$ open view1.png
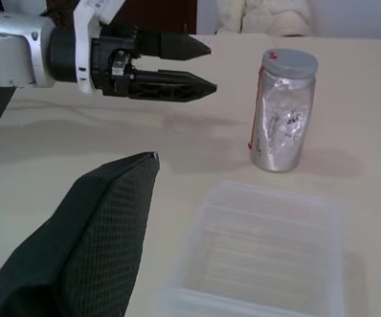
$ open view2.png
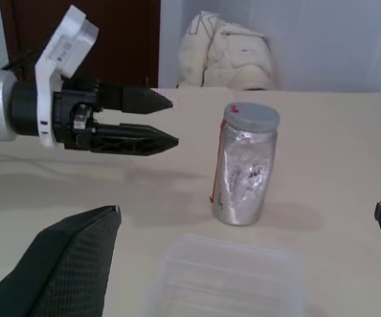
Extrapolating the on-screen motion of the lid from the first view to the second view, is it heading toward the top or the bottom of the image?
The bottom
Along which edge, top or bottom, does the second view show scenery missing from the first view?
Top
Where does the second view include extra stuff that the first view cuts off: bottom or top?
Top
